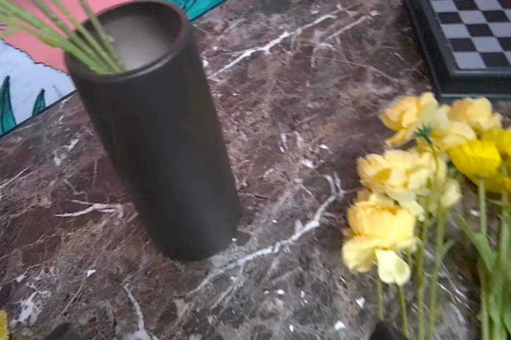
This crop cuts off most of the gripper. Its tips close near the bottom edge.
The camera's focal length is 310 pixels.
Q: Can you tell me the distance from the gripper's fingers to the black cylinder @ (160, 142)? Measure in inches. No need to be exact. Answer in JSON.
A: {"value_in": 5}
